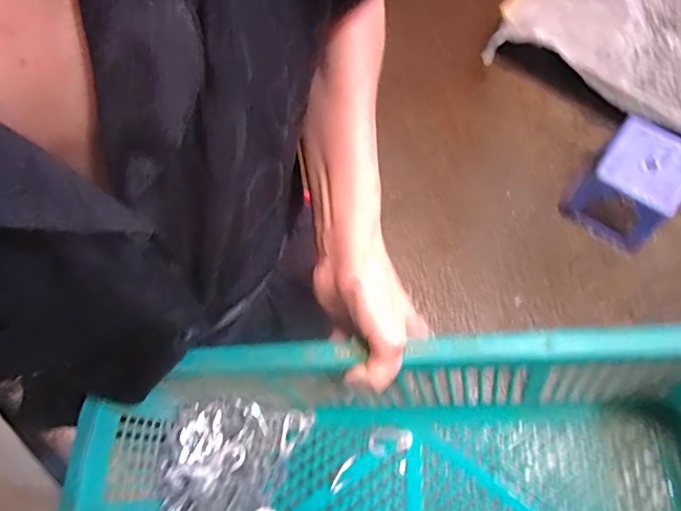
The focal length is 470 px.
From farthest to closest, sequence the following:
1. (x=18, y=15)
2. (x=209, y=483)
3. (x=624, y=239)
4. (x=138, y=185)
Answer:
(x=624, y=239), (x=209, y=483), (x=138, y=185), (x=18, y=15)

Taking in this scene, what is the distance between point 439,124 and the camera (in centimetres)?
157.8

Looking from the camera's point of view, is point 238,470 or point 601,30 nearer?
point 238,470

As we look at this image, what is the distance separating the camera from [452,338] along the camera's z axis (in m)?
0.310

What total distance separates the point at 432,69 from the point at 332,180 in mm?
1453

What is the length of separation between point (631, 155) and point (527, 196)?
0.292m

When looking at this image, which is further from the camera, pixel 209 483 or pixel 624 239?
pixel 624 239

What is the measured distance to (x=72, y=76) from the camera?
0.190 m

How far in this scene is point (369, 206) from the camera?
31.4 cm

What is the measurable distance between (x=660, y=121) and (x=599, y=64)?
25.2 cm

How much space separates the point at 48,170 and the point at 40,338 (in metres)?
0.114

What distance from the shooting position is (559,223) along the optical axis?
4.658ft

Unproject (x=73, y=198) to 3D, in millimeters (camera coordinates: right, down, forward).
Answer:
(-104, -21, 194)

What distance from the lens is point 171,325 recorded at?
25.2 cm

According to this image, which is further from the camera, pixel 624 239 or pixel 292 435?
pixel 624 239

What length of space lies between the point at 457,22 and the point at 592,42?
43.8 cm

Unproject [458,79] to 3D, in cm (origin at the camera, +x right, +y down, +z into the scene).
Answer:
(39.4, -57.1, 160.0)

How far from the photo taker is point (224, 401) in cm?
42.5

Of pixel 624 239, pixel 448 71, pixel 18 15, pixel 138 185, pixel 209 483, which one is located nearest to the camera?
pixel 18 15

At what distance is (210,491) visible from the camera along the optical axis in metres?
0.396

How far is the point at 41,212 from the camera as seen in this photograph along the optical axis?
7.45 inches

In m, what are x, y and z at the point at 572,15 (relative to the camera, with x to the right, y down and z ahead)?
(0.681, -0.694, 1.416)

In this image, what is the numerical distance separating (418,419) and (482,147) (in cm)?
130.0
